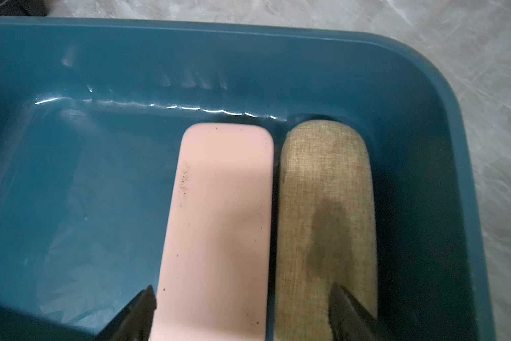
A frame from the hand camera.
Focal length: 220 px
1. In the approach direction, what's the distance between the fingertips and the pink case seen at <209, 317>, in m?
Still 0.022 meters.
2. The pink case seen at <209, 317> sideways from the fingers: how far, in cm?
Approximately 1.7 centimeters to the left.
